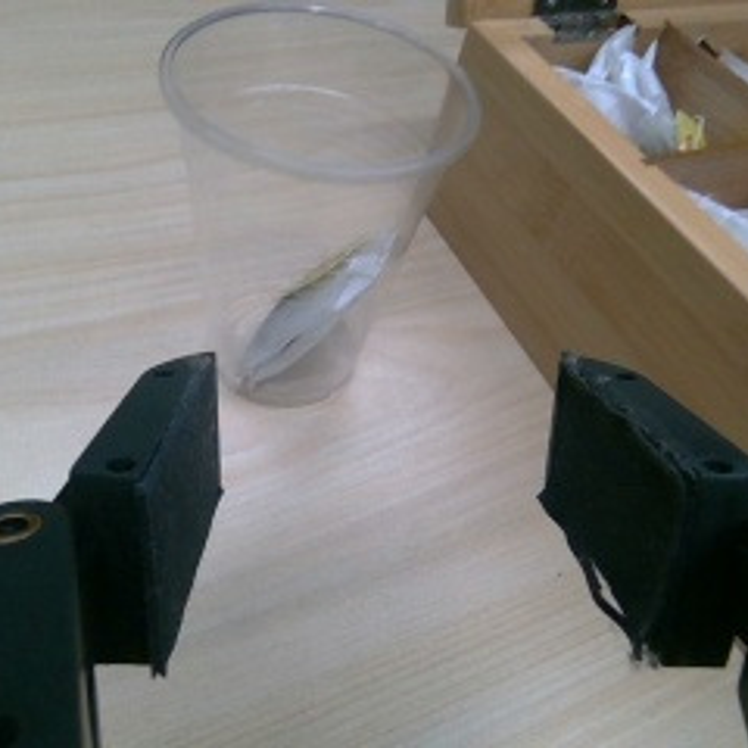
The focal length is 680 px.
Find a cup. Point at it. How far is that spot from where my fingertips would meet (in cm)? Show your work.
Where the fingertips would meet: at (388, 419), depth: about 11.4 cm
Cup: at (328, 113), depth: about 18.7 cm
Ahead = object depth - fingertip depth = 18.7 - 11.4 = 7.3 cm
Right of the fingertips: about -1.0 cm
Down from the fingertips: about -8.0 cm
Straight-line distance = sqrt(ahead^2 + right^2 + down^2) = sqrt(7.3^2 + (-1.0)^2 + (-8.0)^2) = 10.9 cm
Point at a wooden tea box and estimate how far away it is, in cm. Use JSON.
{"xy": [618, 278], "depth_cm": 19.1}
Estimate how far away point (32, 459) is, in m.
0.188
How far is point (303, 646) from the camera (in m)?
0.167
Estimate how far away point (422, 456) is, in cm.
20.6
